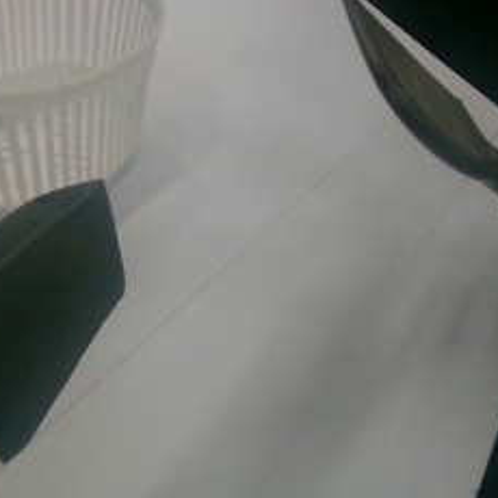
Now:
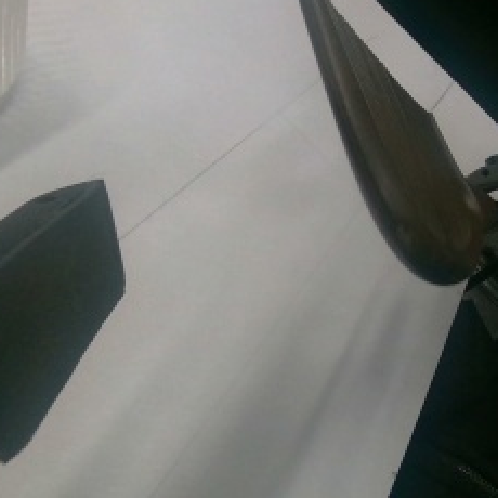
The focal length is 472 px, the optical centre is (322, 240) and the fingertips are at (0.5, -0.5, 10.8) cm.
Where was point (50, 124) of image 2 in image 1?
[159, 182]
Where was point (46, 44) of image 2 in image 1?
[156, 118]
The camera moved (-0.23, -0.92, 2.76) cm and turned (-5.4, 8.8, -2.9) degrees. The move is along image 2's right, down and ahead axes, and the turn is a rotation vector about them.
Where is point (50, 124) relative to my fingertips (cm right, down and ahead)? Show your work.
Same point in image 1: (159, 182)
Lens distortion: small
Corrected for the turn = (159, 182) rotated by (5.4, -8.8, 2.9) degrees = (73, 120)
Parallax in x = 73 − 50 = 23 px
Pixels from centre = 73 − 322 = -249 px
Depth = (focal length × move right − pixels from centre × move ahead) / parallax = (472 × (-0.23) − (-249) × 2.76) / 23 = (-108.56 − (-687.24)) / 23 = 578.68 / 23 = 25.2 cm
Right of the camera ≈ -14.7 cm
Down from the camera ≈ -6.3 cm
From the fingertips = (right, down, depth) − fingertips = (-14.7, -6.3, 25.2) − (0.5, -0.5, 10.8) = (-15.2, -5.8, 14.4) cm
Between the fingers? no
